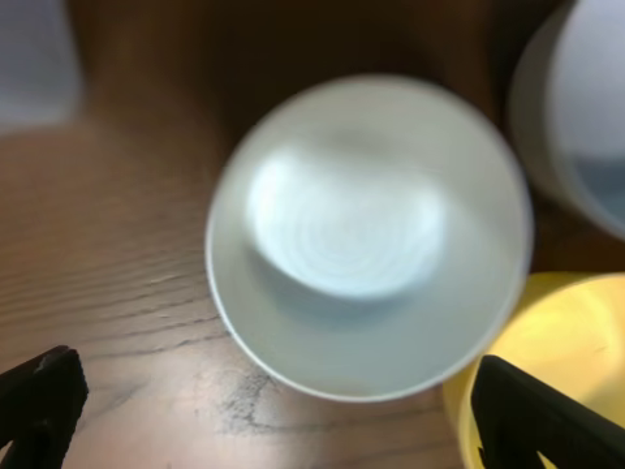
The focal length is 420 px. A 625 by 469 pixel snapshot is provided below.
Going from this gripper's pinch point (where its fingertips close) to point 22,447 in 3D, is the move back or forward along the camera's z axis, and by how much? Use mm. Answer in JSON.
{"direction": "back", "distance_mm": 17}

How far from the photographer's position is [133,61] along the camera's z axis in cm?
17.6

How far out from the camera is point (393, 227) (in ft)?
0.677

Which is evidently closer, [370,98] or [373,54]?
[370,98]

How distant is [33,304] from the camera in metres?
0.185

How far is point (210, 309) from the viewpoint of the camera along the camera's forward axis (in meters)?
0.198

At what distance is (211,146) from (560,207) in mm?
172

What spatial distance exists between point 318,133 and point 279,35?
46 mm

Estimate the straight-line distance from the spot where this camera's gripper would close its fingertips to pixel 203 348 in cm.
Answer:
11.7

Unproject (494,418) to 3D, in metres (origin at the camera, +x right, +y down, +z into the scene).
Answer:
(0.035, 0.036, 0.086)

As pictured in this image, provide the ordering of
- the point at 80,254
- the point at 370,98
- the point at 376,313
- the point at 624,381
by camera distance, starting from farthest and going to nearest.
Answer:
the point at 624,381 > the point at 376,313 > the point at 80,254 > the point at 370,98

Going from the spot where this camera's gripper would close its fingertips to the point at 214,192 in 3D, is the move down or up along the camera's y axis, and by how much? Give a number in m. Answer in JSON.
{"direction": "up", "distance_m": 0.054}

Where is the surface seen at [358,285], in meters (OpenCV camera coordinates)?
(0.022, 0.025, 0.209)

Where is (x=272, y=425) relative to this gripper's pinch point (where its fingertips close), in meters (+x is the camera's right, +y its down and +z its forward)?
(-0.011, 0.062, 0.118)

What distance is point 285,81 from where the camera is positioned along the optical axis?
18.8 centimetres

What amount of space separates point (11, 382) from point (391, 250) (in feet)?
0.543

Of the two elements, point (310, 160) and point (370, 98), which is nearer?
point (370, 98)

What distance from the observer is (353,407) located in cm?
21.8

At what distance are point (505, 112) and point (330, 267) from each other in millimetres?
110

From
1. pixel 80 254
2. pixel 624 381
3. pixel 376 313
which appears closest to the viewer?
pixel 80 254

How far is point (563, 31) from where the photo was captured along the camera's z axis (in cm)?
16.4

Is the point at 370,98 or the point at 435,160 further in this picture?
the point at 435,160

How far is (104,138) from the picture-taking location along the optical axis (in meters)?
0.179

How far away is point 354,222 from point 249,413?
0.109m

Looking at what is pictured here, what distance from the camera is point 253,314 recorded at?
0.181 m

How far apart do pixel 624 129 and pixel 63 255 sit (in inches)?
10.77

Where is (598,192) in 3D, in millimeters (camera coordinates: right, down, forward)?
(139, -21, 219)
